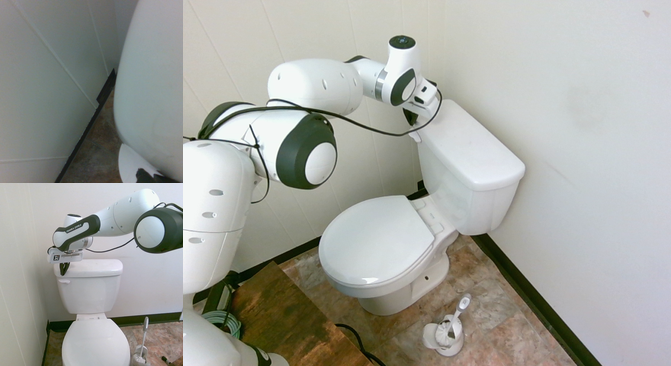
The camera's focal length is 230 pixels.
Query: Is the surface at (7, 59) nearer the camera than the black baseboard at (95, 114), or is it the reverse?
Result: The surface at (7, 59).
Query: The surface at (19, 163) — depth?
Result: 434 millimetres.
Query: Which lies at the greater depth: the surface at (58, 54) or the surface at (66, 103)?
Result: The surface at (66, 103).
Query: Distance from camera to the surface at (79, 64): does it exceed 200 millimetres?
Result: Yes.
